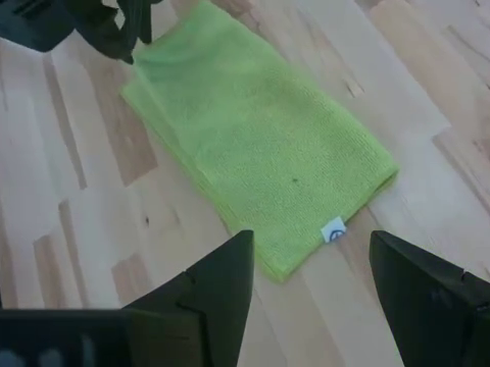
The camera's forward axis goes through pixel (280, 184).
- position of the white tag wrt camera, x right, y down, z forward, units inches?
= (1.8, 1.5, 11.4)
